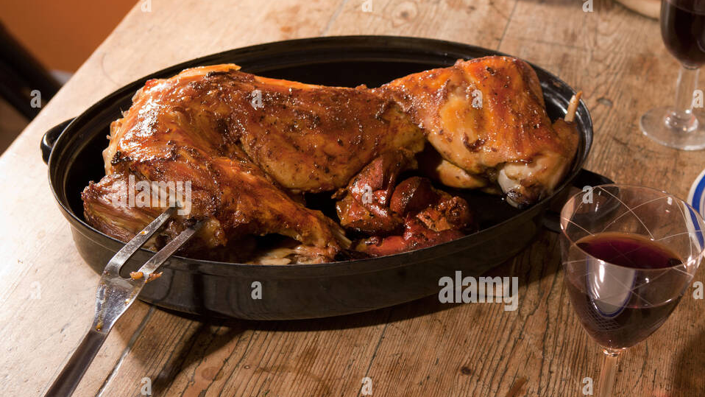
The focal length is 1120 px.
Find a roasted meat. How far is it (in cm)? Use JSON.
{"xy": [324, 149], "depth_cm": 76.1}
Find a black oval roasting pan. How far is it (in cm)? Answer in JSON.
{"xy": [328, 278], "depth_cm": 68.9}
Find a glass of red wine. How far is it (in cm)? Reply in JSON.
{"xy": [618, 311], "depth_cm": 60.5}
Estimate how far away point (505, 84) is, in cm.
80.3
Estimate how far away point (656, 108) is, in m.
1.004
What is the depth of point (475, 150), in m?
0.790
